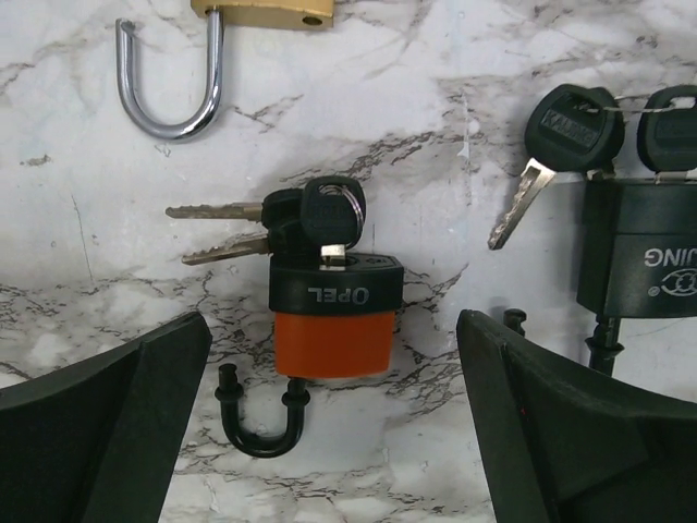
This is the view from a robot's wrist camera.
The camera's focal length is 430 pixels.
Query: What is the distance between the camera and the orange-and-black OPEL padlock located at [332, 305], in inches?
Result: 5.5in
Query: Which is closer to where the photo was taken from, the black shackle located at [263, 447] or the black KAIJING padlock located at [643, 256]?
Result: the black KAIJING padlock
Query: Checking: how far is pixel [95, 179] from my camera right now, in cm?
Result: 15.7cm
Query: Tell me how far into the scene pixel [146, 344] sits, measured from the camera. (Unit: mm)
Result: 107mm
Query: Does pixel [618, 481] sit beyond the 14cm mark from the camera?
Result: no
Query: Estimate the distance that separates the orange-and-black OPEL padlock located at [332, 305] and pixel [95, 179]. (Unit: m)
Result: 0.101m
